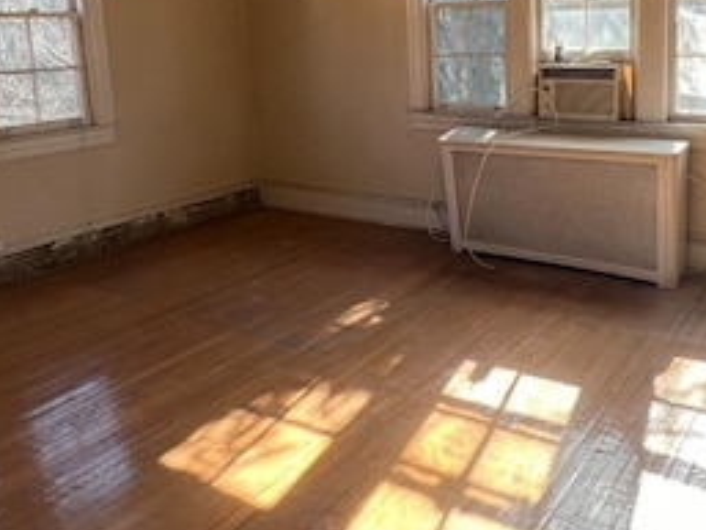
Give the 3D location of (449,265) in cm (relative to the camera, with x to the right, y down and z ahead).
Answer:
(58, -3, 398)

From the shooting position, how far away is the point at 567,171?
3465mm

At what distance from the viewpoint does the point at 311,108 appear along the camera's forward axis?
501 centimetres

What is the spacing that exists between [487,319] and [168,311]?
5.12 ft

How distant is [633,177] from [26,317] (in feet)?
9.99

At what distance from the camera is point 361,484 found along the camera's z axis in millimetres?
2275

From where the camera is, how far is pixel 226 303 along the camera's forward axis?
3.73 metres

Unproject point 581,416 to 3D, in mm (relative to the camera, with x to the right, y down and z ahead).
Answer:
(812, 506, 2447)

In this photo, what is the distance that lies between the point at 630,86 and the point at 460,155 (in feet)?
3.38

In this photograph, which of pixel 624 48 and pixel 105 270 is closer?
pixel 624 48

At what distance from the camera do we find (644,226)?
10.8 feet

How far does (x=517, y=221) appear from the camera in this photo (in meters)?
3.79

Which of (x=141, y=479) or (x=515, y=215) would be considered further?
(x=515, y=215)

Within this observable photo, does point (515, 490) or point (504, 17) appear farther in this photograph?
point (504, 17)

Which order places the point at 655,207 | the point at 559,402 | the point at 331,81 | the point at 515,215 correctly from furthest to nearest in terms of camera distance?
the point at 331,81 > the point at 515,215 > the point at 655,207 > the point at 559,402

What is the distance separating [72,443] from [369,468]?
1036 mm

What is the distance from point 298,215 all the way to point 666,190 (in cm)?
283

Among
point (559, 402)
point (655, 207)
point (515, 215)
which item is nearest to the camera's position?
point (559, 402)

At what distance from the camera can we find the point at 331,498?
2234 mm

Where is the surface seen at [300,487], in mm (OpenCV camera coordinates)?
(-120, 632, 2302)

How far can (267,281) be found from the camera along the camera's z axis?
3977 millimetres

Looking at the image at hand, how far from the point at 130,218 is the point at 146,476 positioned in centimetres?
271

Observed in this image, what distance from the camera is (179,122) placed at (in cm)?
498
